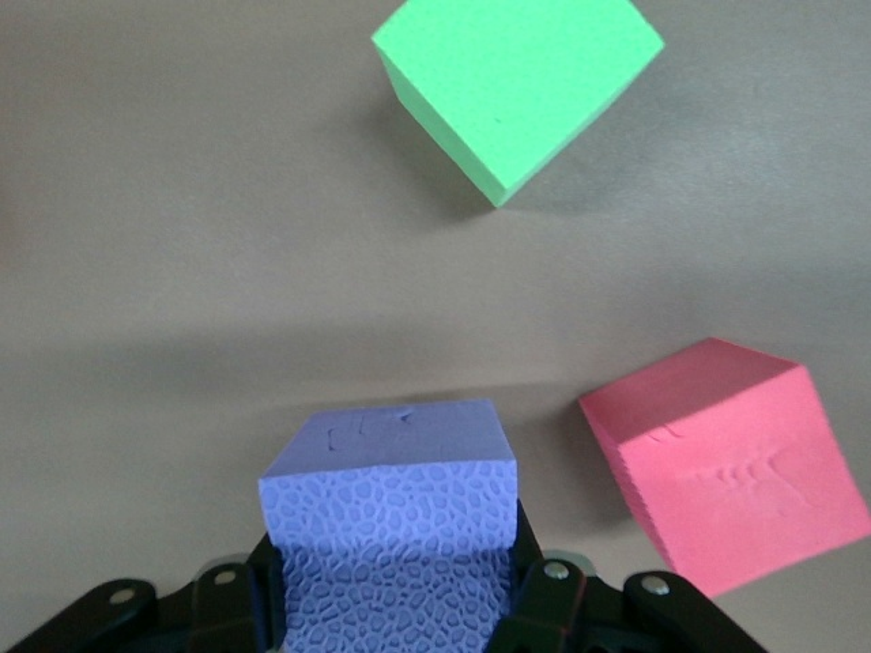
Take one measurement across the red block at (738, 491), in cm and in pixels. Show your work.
Actual size ≈ 8.2 cm
Endpoints: (678, 352), (774, 572)
Size in pixels = √((774 − 678)² + (572 − 352)²) = 240 px
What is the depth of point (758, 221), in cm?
21.0
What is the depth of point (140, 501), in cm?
24.0
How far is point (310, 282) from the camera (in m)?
0.223
